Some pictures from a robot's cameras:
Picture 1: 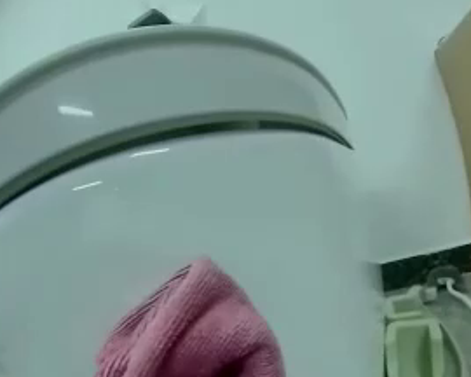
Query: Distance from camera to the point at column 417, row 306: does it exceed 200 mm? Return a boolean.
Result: true
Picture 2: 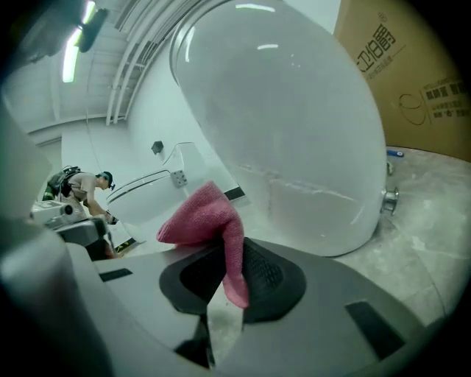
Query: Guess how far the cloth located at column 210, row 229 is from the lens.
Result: about 94 mm
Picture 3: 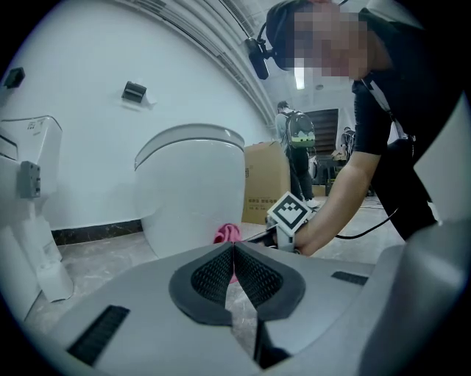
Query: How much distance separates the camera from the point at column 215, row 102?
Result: about 1259 mm
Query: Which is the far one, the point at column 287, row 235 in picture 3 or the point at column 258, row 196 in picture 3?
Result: the point at column 258, row 196 in picture 3
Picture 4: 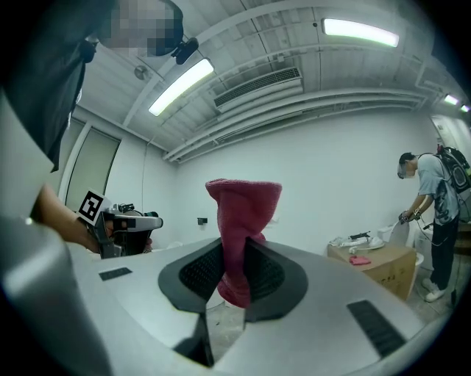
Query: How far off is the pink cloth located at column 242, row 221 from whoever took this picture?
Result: about 95 mm
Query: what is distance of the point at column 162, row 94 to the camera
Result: about 1067 mm
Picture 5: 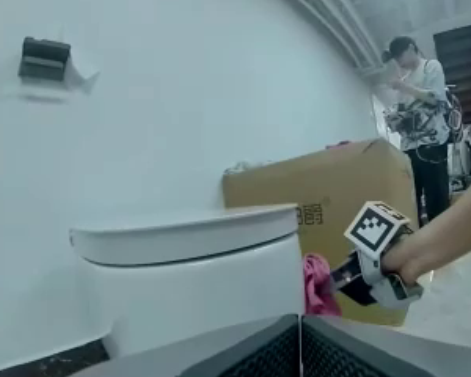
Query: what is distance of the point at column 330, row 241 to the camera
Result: about 770 mm
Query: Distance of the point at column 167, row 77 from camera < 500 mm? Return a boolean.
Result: false
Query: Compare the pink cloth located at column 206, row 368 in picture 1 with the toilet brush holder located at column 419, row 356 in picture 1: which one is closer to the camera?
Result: the pink cloth
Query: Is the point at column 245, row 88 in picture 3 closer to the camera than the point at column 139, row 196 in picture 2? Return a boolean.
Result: false
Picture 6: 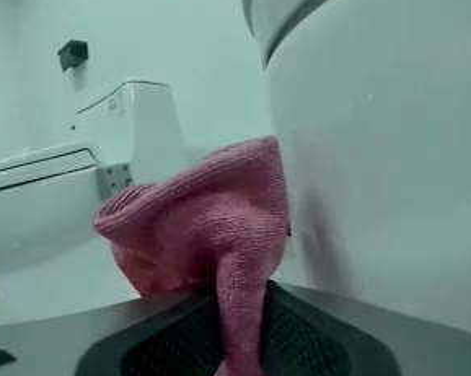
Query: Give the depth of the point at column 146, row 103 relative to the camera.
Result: about 655 mm
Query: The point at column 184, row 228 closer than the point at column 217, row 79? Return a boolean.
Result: true
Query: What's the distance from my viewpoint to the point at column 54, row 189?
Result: about 432 mm
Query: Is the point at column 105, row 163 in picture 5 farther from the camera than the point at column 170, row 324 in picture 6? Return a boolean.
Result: true
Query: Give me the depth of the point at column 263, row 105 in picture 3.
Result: about 2510 mm
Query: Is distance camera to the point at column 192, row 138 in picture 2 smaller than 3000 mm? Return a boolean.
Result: true
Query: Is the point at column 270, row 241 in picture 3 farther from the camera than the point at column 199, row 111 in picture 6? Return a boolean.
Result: false
